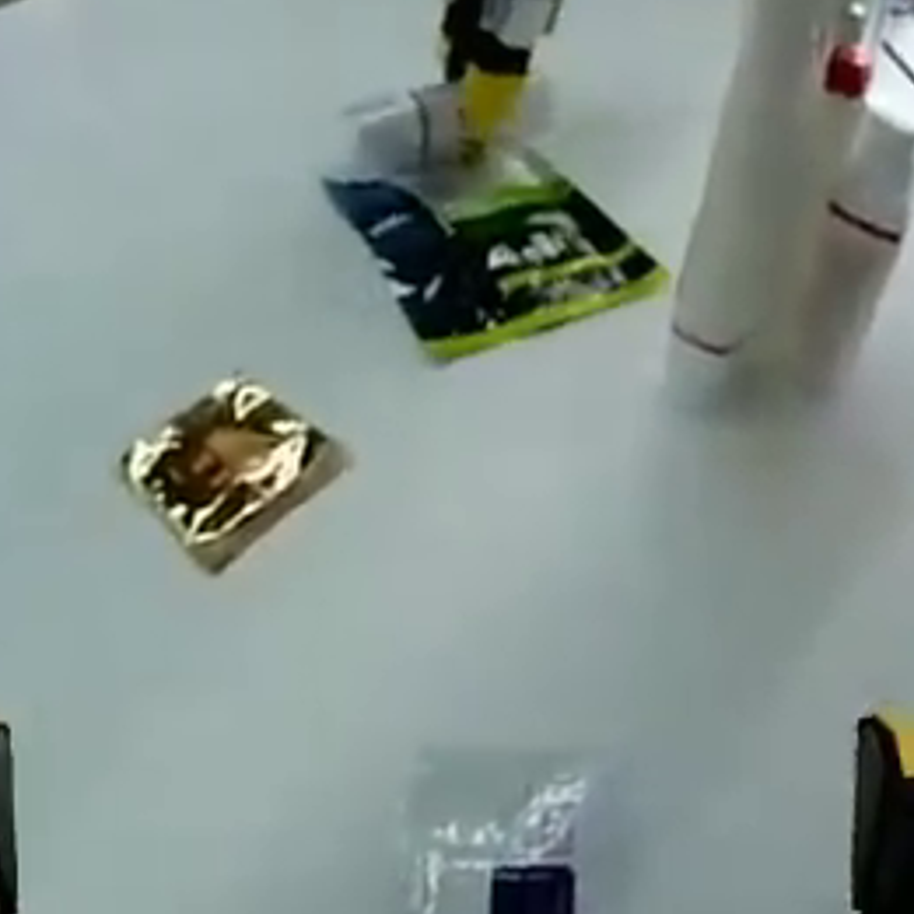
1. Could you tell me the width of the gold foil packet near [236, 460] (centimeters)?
6.2
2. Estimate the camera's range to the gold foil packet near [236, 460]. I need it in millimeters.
260
